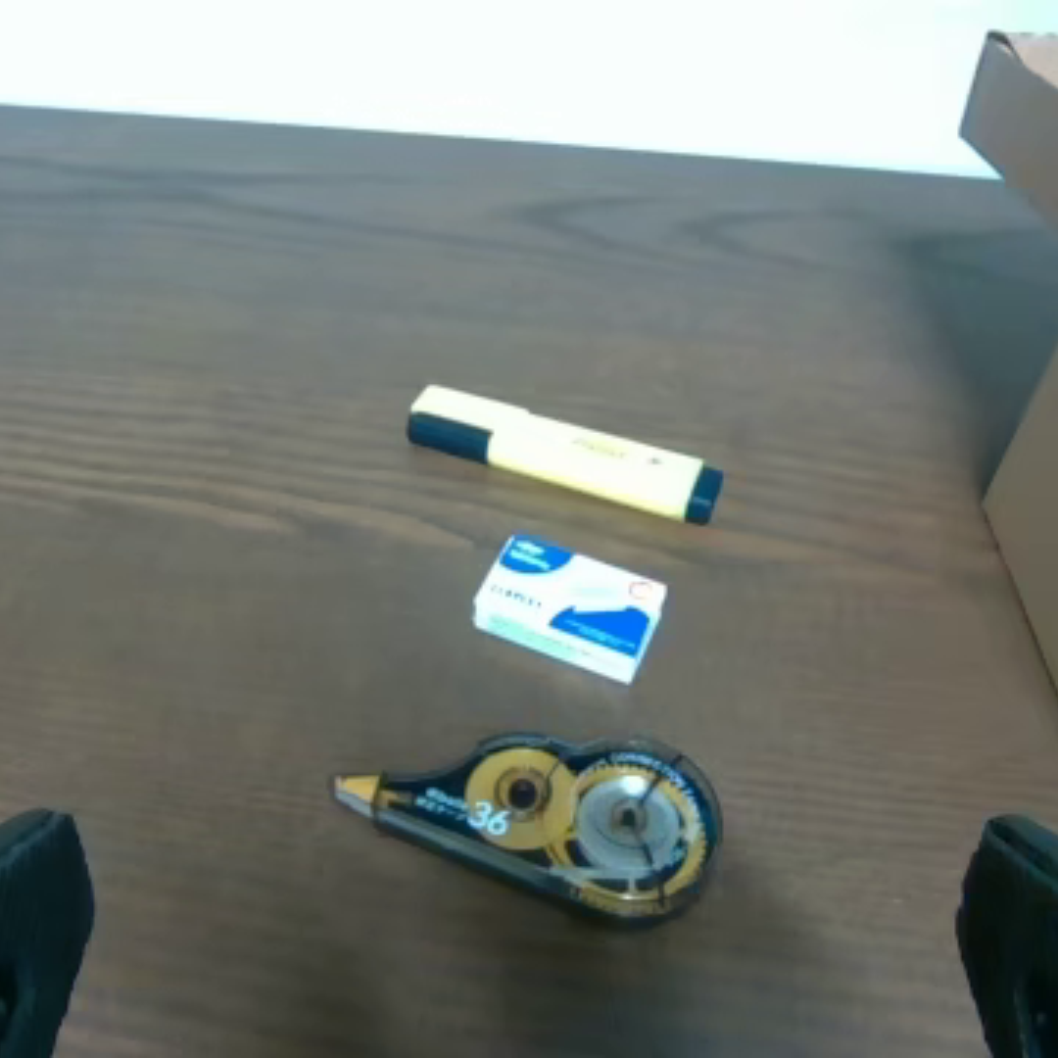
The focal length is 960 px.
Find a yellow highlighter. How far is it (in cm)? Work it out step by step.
Location: (650, 480)
Edges: (413, 410), (715, 497)
Span in pixels = √((715 − 413)² + (497 − 410)²) = 314 px
Physical span ≈ 11.4 cm
Depth = focal length × physical span / span in pixels = 960 × 11.4 / 314 = 34.9 cm
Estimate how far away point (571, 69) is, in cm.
55.3
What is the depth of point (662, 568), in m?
0.323
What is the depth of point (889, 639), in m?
0.304
